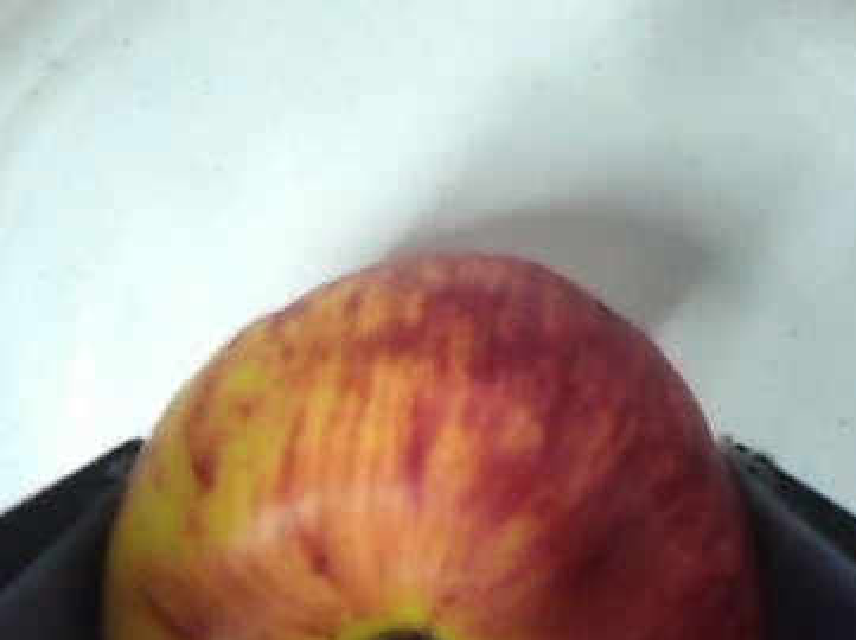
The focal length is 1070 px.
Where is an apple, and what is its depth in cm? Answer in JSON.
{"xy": [432, 513], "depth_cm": 8.8}
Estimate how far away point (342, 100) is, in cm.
15.2
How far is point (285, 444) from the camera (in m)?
0.092
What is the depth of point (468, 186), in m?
0.153
